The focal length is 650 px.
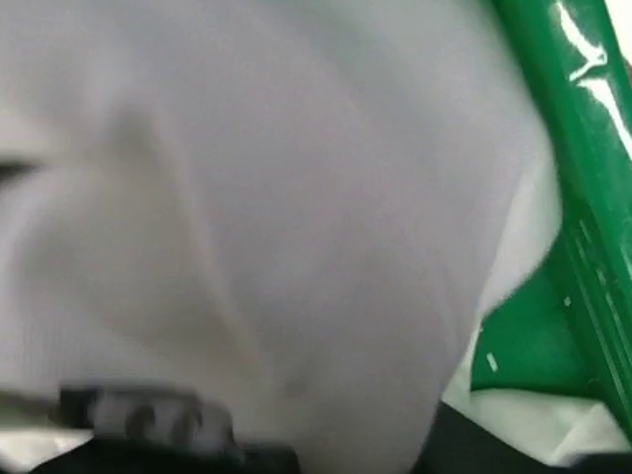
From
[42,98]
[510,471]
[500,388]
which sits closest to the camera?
[510,471]

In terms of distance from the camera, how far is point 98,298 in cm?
8.8

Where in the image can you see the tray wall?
(594, 205)

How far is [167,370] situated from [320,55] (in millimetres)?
50

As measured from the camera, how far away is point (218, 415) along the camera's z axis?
0.274 ft

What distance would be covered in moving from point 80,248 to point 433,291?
1.97 inches

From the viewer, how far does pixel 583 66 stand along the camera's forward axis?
4.66 inches

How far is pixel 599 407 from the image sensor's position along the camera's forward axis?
0.187m

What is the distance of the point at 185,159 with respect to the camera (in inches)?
3.52

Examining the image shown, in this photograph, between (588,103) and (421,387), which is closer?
(421,387)

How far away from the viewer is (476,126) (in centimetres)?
10.7

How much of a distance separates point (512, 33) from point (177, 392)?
0.090 metres

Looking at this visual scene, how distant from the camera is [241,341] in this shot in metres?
0.086

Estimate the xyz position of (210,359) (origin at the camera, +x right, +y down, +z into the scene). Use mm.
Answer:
(-14, 16, 86)

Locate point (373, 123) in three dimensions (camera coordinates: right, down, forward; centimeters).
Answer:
(0.9, -1.7, 9.7)

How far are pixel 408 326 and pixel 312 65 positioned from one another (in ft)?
0.131

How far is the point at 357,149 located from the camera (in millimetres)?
94

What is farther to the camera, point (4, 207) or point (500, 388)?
point (500, 388)
